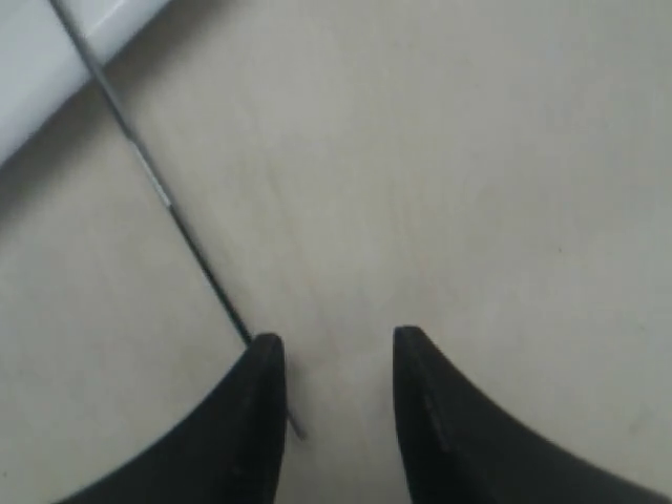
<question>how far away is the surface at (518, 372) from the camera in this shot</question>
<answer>It's about 16.3 centimeters away.</answer>
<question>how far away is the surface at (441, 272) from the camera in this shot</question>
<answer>It's about 14.8 centimeters away.</answer>
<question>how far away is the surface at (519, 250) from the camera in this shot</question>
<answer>It's about 15.4 centimeters away.</answer>
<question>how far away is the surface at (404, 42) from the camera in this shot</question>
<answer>It's about 13.1 centimeters away.</answer>
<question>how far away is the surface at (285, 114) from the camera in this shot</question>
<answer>It's about 12.7 centimeters away.</answer>
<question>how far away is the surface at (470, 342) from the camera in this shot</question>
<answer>It's about 15.6 centimeters away.</answer>
